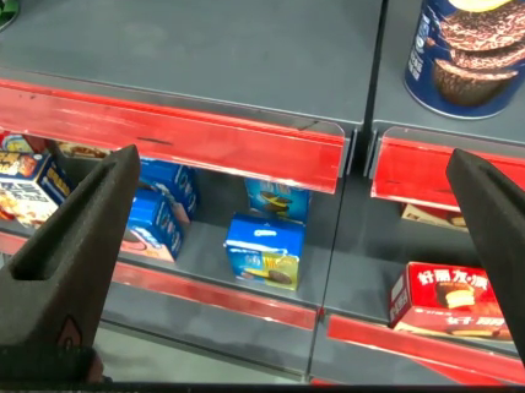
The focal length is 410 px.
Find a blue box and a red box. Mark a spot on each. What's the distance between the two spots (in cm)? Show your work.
Blue box: at (264, 246), depth ≈ 50.8 cm
Red box: at (454, 298), depth ≈ 48.1 cm
Difference across the image ≈ 23.4 cm
Depth difference = 50.8 − 48.1 = 2.7 cm
Distance = √(difference across the image² + depth difference²) = √(23.4² + 2.7²) = 23.6 cm
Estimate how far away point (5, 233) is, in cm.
67.1
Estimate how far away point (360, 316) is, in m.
0.582
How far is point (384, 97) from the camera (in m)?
0.267
